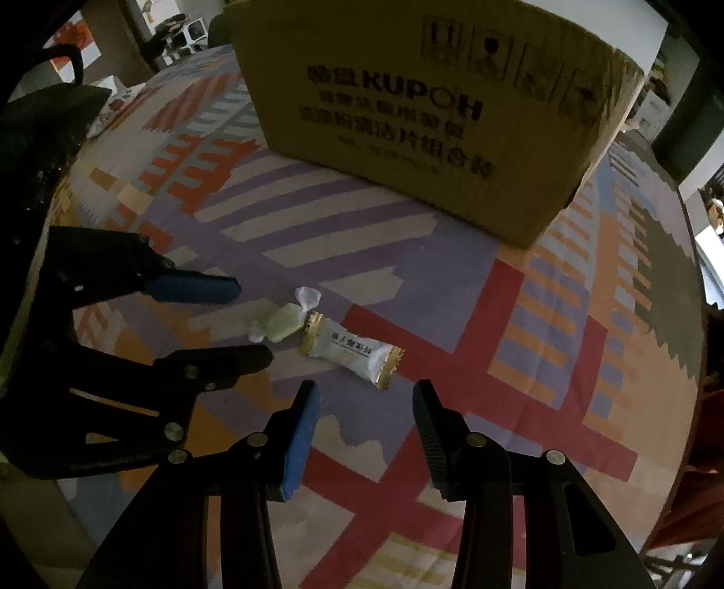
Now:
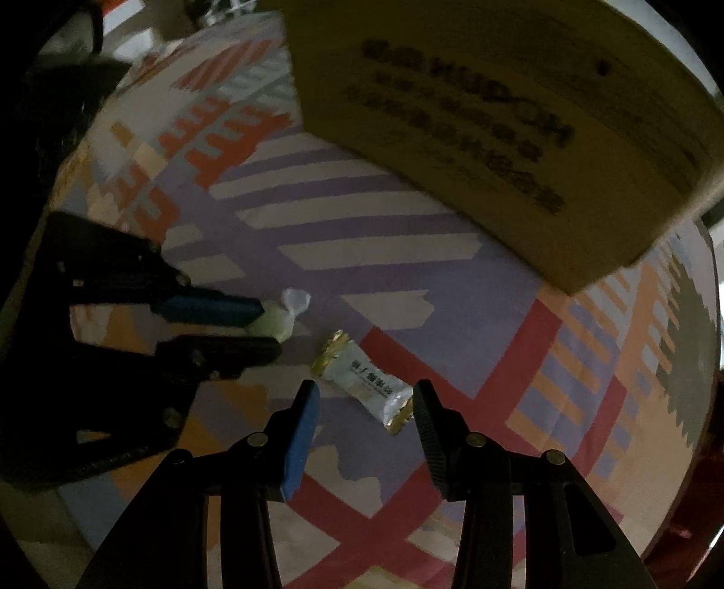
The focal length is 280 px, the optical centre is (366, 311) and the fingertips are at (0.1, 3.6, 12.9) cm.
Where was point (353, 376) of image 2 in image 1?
[335, 347]
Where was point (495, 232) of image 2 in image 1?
[446, 208]
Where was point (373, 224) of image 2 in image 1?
[342, 220]
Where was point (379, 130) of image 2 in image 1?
[332, 140]
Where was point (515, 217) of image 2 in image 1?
[459, 190]
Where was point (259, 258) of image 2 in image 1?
[247, 265]
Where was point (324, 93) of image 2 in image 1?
[282, 116]
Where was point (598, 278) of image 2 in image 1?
[545, 229]
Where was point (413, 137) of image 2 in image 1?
[361, 140]
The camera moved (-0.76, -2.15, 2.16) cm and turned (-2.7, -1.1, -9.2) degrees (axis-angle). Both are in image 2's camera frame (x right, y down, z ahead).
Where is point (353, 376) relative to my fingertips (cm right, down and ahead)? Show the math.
Match in image 1: (335, 347)
Lens distortion: small
Without the rotation = (335, 347) rotated by (2.7, 1.1, 9.2) degrees = (336, 329)
Shift in y = 329 - 376 = -47 px
Pixels from centre = 329 - 311 = 18 px
Depth = (focal length × move down - pixels from centre × move ahead) / shift = (280 × (-2.15) - 18 × 2.16) / (-47) = (-602 - 38.88) / (-47) = -640.88 / (-47) = 13.6 cm
Right of the camera = (x - centre x) × depth / focal length = (353 - 366) × 13.6 / 280 = -0.6 cm
Down from the camera = (y - centre y) × depth / focal length = (376 - 311) × 13.6 / 280 = 3.2 cm
From the fingertips = (right, down, depth) - fingertips = (-0.6, 3.2, 13.6) - (0.1, 3.6, 12.9) = (-0.7, -0.4, 0.7) cm
Would closing now pinch that exact spot? maybe
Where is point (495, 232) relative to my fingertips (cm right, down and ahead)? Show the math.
Match in image 1: (446, 208)
Lens distortion: too large to triangulate
Estimated depth ≈ 15.0 cm
Right of the camera ≈ 7.7 cm
Down from the camera ≈ -4.7 cm
From the fingertips = (right, down, depth) - fingertips = (7.7, -4.7, 15.0) - (0.1, 3.6, 12.9) = (7.6, -8.3, 2.1) cm
Would closing now pinch that exact spot? no
